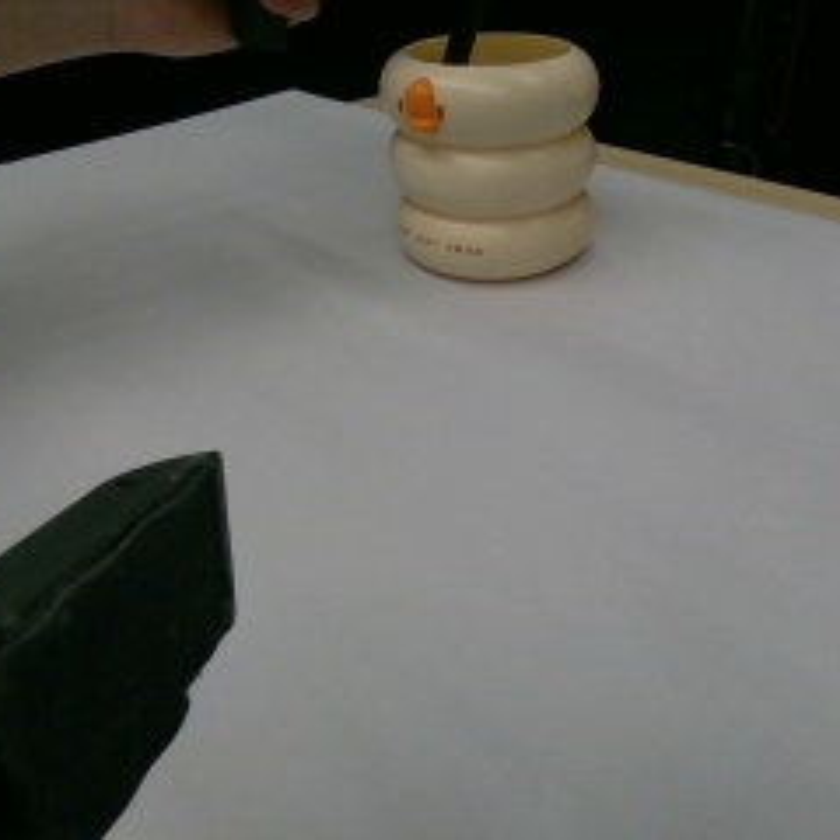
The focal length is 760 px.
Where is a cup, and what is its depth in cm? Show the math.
Position in the image: (491, 138)
Endpoints: (390, 155), (596, 155)
Apparent span = 596 - 390 = 206 px
Actual span ≈ 9.7 cm
Distance from the camera = focal length × actual span / apparent span = 760 × 9.7 / 206 = 35.8 cm
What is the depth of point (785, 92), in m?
1.643
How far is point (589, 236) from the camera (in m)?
0.419
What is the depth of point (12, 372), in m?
0.323
